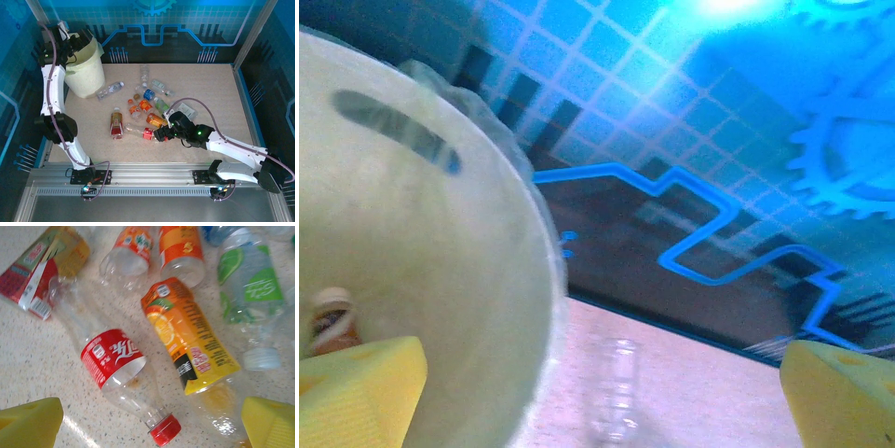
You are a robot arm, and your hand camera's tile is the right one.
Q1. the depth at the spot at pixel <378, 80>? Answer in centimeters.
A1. 22.0 centimeters

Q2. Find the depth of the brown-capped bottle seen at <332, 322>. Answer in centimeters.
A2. 36.7 centimeters

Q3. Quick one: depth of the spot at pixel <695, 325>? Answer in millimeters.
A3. 690 millimeters

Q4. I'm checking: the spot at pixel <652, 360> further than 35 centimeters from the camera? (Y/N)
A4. Y

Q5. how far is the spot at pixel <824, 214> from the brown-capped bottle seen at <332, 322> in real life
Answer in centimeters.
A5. 56.1 centimeters

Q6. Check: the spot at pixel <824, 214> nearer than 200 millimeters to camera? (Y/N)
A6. N

